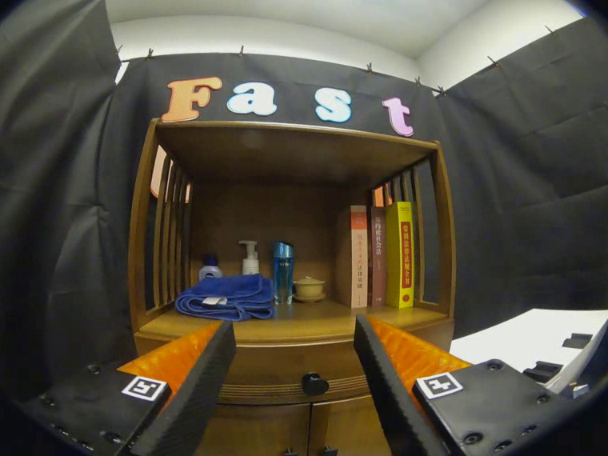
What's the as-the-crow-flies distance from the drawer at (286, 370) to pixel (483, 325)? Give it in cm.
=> 130.3 cm
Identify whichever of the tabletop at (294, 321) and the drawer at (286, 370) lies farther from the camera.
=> The tabletop
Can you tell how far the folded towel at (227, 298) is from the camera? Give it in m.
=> 0.502 m
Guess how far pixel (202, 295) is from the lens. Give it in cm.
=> 49.1 cm
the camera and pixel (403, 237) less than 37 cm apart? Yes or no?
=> No
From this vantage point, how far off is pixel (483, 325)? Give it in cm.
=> 109.7 cm
